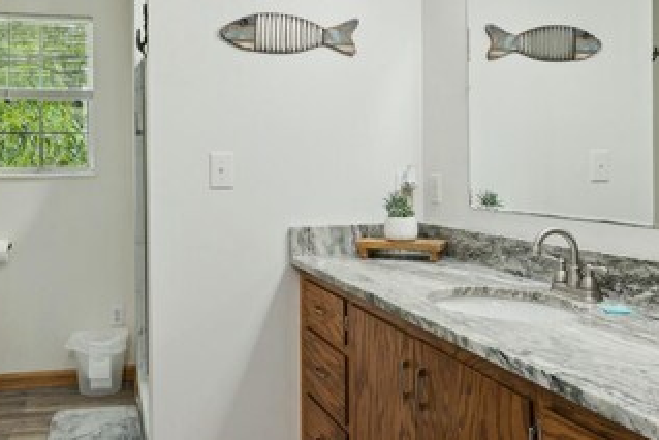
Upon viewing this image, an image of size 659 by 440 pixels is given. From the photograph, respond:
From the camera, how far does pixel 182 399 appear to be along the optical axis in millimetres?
2416

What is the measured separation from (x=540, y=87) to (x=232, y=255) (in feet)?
4.15

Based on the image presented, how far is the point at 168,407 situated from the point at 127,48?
7.05ft

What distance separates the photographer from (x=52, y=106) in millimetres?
3401

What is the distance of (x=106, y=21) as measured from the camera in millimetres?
3415

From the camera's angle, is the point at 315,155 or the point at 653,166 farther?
the point at 315,155

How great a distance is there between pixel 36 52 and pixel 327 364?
2.50 meters

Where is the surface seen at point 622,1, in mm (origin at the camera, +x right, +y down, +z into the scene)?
(791, -610, 1796)

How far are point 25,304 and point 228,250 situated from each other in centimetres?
170

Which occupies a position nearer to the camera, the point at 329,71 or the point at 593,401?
the point at 593,401

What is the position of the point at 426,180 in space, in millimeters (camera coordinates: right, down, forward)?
(393, -175, 2704)

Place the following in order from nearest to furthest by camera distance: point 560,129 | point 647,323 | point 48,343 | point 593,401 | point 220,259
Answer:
point 593,401 → point 647,323 → point 560,129 → point 220,259 → point 48,343

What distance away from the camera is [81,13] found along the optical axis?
3.36 m

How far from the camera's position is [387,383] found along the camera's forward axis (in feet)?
6.07

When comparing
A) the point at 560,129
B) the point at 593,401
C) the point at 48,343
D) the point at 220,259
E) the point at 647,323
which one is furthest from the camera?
the point at 48,343

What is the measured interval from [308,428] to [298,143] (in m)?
1.15

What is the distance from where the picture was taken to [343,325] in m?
2.14

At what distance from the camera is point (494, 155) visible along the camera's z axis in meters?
2.33

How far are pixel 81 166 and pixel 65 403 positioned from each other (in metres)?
1.34

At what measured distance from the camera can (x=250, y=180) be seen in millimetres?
2451

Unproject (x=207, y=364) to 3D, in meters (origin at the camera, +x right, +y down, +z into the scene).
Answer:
(-0.50, 0.57, 2.45)

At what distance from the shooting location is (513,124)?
2.24 meters

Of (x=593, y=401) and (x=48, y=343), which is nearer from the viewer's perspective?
(x=593, y=401)
